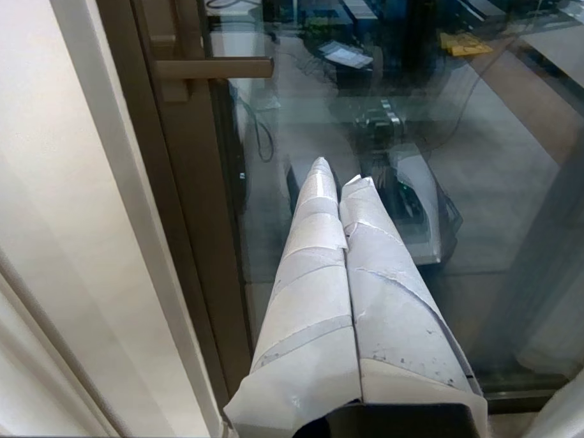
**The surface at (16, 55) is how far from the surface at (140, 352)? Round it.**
44 cm

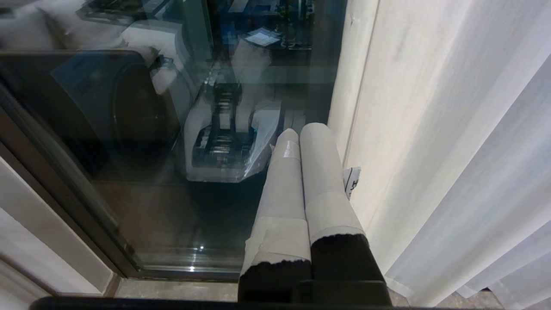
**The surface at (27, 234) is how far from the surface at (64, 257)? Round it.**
15 cm

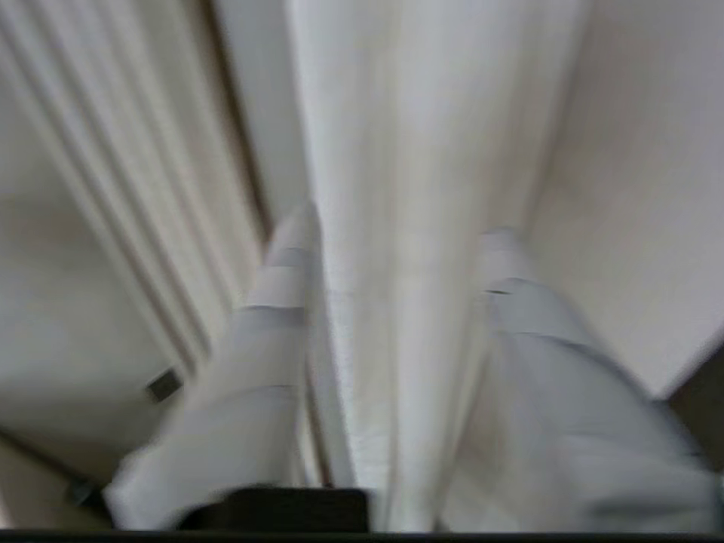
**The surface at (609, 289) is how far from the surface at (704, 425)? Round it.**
26 cm

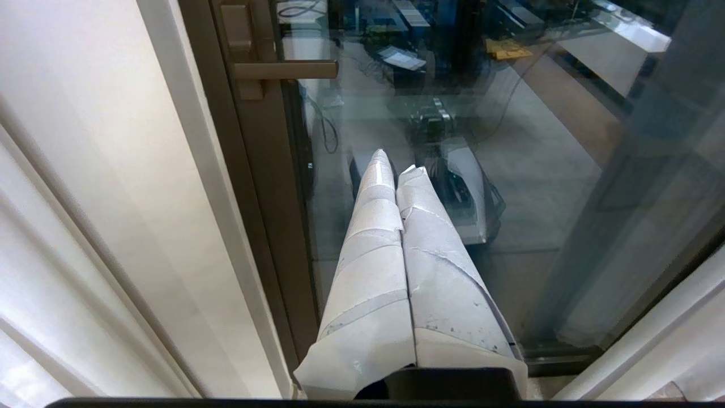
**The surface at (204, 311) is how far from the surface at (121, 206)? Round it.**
24 cm

